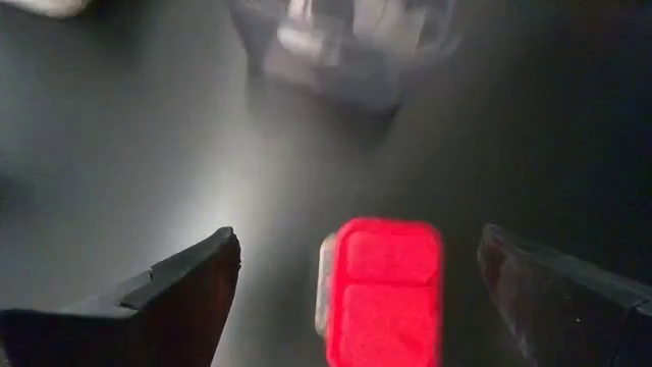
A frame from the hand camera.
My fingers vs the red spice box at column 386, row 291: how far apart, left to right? Right by 0.016 meters.
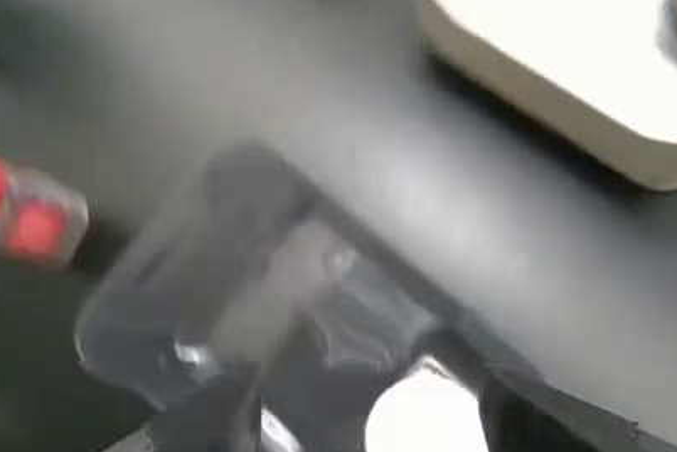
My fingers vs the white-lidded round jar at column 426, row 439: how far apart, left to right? Right by 0.026 meters.
